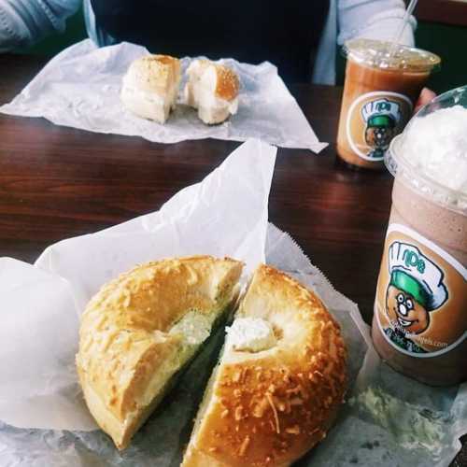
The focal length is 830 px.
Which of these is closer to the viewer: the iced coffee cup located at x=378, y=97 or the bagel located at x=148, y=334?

bagel

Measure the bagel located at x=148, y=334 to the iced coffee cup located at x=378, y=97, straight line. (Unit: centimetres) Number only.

33.7

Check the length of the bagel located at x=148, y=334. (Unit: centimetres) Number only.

11.3

